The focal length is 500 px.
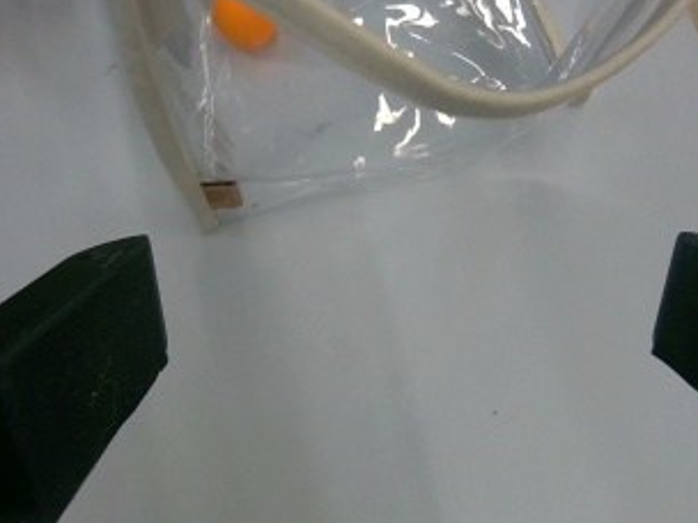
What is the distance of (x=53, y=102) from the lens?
321mm

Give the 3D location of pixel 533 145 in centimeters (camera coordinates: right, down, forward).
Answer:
(11.5, -7.2, 30.5)

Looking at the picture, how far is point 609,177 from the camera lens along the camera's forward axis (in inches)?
11.85

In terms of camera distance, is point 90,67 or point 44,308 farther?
point 90,67

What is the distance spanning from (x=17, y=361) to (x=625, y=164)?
0.33 m

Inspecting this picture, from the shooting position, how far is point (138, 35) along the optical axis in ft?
0.50

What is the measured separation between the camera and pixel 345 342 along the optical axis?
0.30 m

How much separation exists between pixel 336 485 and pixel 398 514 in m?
0.04

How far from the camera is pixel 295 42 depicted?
1.047 feet

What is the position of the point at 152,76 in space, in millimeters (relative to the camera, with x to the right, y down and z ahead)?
(-65, -61, 167)

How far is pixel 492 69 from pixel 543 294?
14.5 cm

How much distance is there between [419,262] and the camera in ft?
0.98

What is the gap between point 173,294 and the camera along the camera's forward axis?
0.30 m

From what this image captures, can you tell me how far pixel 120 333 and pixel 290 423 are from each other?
0.758ft

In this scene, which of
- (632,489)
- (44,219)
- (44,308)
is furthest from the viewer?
(44,219)

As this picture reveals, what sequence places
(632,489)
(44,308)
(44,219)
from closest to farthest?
(44,308) → (632,489) → (44,219)

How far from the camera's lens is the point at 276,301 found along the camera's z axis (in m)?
0.30

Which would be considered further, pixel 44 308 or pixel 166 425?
pixel 166 425

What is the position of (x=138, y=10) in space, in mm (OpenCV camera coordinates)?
(-59, -71, 143)

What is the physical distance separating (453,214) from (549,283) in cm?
7.1

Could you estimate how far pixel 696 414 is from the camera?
28.3 cm

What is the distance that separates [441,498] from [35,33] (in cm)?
38.3

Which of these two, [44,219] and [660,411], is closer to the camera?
[660,411]
